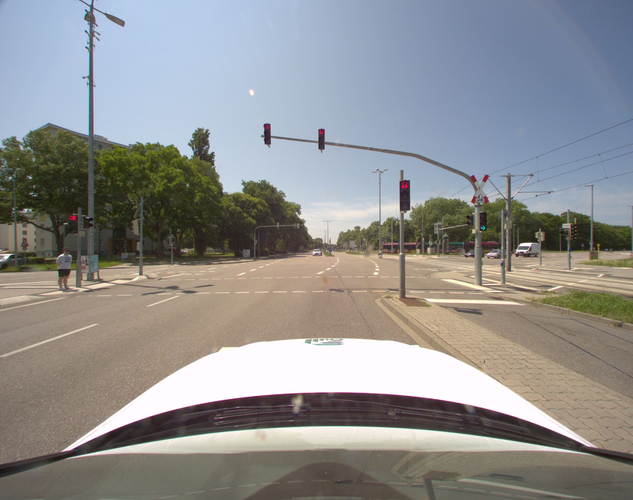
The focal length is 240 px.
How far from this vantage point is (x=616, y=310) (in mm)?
5575

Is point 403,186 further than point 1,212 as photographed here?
No

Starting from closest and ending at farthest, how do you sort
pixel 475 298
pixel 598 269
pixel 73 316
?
pixel 73 316 → pixel 475 298 → pixel 598 269

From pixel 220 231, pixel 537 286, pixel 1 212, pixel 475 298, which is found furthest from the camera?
pixel 220 231

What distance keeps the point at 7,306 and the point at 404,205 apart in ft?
39.3

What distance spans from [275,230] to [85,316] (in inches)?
2329

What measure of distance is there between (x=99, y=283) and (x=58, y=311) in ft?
20.7

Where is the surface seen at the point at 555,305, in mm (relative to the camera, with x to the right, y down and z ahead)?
(6152, 1464, 6198)

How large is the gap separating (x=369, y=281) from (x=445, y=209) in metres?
78.4

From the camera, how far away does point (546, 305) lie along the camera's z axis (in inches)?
254

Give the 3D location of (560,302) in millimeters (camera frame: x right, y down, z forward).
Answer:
(6398, 1425, 6321)

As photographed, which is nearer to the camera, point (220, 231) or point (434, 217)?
point (220, 231)

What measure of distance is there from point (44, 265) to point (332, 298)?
3258 cm

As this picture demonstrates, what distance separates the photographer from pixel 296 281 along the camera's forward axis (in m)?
11.0

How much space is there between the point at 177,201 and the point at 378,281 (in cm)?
2949

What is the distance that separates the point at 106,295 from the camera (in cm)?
847

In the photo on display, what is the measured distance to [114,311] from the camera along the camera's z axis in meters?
6.04

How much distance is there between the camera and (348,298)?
7155 millimetres

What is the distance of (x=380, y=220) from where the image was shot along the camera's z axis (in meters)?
38.7

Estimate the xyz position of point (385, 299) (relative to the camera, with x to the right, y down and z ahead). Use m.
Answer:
(1.72, 1.34, 6.32)

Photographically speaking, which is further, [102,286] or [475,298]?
[102,286]

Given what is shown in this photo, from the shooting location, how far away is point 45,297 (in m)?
8.27

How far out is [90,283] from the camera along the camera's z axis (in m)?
11.4
